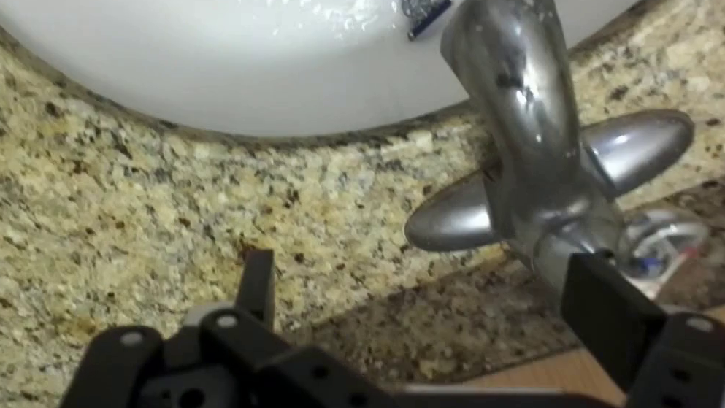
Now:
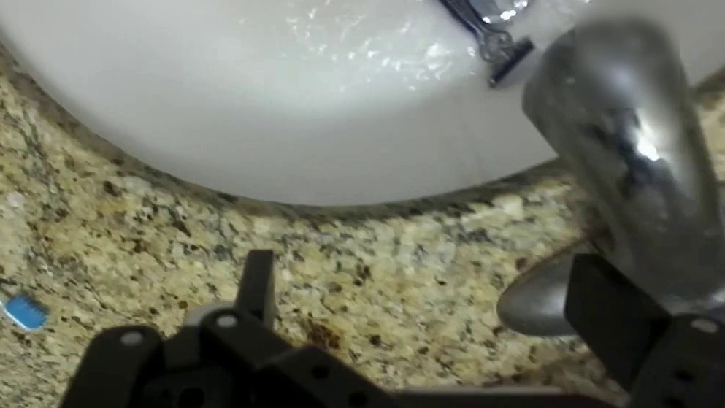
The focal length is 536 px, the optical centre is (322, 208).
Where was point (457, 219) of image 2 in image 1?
[377, 150]
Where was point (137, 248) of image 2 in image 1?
[77, 169]
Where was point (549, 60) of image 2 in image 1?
[464, 10]
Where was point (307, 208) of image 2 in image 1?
[245, 137]
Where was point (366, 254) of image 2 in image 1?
[296, 179]
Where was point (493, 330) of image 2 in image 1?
[401, 248]
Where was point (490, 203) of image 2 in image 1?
[406, 137]
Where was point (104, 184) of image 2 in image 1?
[46, 104]
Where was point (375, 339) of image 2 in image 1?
[299, 256]
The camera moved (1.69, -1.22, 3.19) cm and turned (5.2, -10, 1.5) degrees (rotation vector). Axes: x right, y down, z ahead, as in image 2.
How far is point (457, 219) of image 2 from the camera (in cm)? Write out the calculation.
Match in image 1: (377, 150)
Lens distortion: small
Corrected for the turn = (377, 150) rotated by (-5.2, 10, -1.5) degrees = (473, 195)
Disparity in y = 195 - 219 = -24 px
Pixels from centre = 195 - 208 = -13 px
Depth = (focal length · move down - pixels from centre · move ahead) / disparity = (536 · (-1.22) - (-13) · 3.19) / (-24) = (-653.92 - (-41.47)) / (-24) = -612.45 / (-24) = 25.5 cm
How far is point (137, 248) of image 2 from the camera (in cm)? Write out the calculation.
Match in image 1: (77, 169)
Lens distortion: small
Corrected for the turn = (77, 169) rotated by (-5.2, 10, -1.5) degrees = (183, 224)
Disparity in x = 183 - 137 = 46 px
Pixels from centre = 183 - 322 = -139 px
Depth = (focal length · move right - pixels from centre · move ahead) / disparity = (536 · 1.69 - (-139) · 3.19) / 46 = (905.84 - (-443.41)) / 46 = 1349.25 / 46 = 29.3 cm
